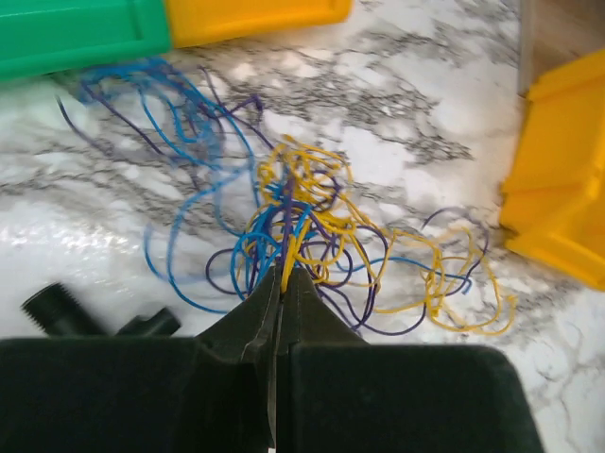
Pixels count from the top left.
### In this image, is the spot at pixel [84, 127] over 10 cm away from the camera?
yes

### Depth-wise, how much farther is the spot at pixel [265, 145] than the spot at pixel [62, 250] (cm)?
approx. 4.9 cm

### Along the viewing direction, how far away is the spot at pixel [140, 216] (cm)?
approx. 21.1 cm

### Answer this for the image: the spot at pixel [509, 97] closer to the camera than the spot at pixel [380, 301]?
no

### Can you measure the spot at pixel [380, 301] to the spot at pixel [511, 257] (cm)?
approx. 14.0 cm

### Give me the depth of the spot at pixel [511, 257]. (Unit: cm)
approx. 32.0 cm

